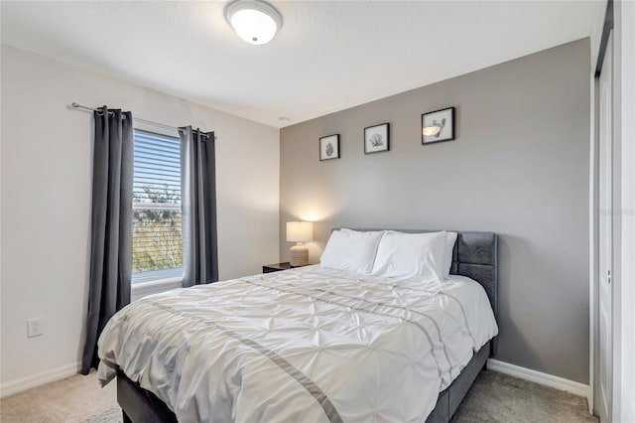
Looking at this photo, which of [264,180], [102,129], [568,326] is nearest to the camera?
[568,326]

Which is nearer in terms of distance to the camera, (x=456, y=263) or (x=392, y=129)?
(x=456, y=263)

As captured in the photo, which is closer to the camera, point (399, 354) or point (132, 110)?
point (399, 354)

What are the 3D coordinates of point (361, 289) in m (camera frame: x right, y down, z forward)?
(0.30, 0.52, 2.04)

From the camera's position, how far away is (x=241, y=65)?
2467 mm

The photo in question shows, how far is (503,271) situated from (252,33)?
252 centimetres

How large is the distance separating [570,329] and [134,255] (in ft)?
11.9

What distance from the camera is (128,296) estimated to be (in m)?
2.66

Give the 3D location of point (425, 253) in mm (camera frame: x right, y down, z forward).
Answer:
(837, 328, 2359)

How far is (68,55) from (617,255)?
3447mm

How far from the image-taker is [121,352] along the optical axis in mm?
1571

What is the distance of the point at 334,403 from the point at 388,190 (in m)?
2.46

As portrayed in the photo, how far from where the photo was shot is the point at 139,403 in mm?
1488

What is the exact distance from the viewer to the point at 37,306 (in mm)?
2293

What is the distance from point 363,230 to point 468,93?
159 centimetres

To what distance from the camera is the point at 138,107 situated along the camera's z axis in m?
2.86

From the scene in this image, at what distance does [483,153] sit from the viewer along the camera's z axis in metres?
2.54

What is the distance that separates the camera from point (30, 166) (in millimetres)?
2264

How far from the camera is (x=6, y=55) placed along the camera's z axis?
217 centimetres

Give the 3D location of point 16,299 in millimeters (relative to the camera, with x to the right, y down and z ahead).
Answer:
(-2180, 636, 2197)

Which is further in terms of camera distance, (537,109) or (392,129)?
(392,129)

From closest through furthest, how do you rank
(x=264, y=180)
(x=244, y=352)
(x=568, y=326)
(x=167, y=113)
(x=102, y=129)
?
(x=244, y=352) → (x=568, y=326) → (x=102, y=129) → (x=167, y=113) → (x=264, y=180)

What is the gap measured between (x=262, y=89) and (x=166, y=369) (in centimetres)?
250
